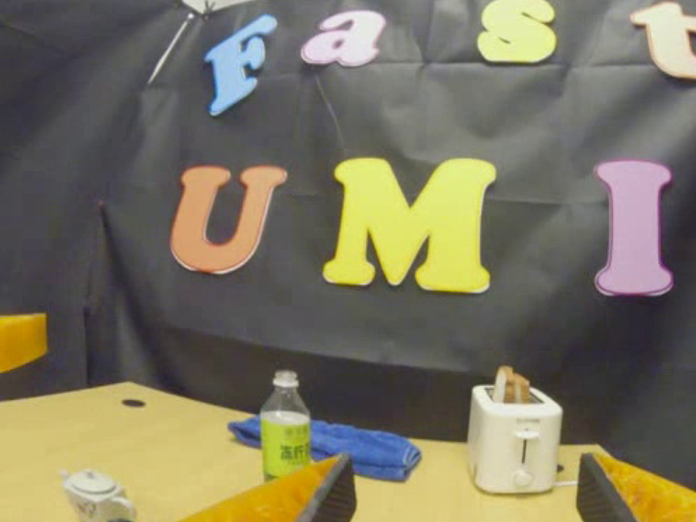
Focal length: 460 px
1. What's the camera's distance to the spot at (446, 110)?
97.7 centimetres
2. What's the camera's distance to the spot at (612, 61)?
81.9 centimetres
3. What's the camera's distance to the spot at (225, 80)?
131.6 centimetres
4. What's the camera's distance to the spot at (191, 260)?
115.3 centimetres
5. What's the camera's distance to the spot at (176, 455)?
67.5 centimetres
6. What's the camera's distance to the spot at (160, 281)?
118.0 centimetres
